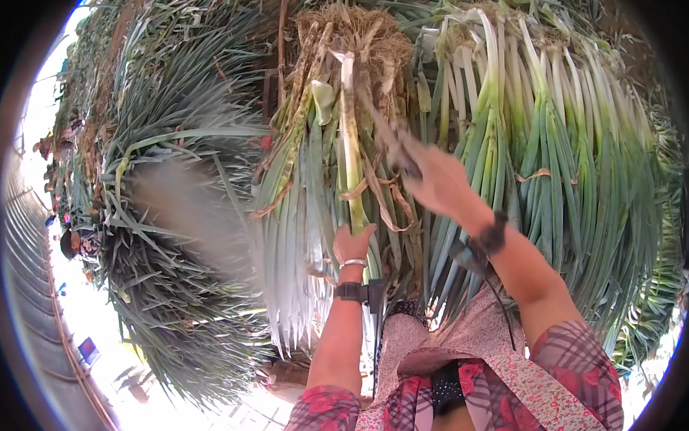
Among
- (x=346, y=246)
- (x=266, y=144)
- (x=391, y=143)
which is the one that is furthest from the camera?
(x=266, y=144)

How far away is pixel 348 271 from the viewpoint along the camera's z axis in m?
0.431

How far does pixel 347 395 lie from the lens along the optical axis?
0.232m

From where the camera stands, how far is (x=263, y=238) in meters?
0.515

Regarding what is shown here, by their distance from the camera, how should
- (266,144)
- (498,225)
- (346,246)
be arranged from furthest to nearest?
(266,144)
(346,246)
(498,225)

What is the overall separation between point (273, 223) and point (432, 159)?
0.374m

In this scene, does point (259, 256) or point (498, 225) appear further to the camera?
point (259, 256)

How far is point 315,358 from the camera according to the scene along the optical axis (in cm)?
31.9

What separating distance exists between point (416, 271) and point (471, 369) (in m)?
0.400

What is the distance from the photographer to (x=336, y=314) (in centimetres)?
37.2

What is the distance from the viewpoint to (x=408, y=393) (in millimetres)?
213

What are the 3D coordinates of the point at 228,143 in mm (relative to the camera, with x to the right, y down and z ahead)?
(-435, -269, 743)

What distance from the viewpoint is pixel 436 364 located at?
30.7cm

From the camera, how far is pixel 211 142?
2.293 ft

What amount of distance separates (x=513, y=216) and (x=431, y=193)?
0.296m

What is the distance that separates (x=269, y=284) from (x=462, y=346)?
0.502m

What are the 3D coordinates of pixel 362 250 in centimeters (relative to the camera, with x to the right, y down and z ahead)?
(3.6, 7.0, 45.4)

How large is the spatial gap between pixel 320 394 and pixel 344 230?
321mm

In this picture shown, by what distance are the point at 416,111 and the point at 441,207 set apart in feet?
1.229

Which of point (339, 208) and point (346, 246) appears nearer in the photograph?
point (346, 246)

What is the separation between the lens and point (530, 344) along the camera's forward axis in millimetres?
180

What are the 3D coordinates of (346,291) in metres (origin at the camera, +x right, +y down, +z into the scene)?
(0.003, 0.138, 0.399)

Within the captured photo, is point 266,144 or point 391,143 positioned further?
point 266,144
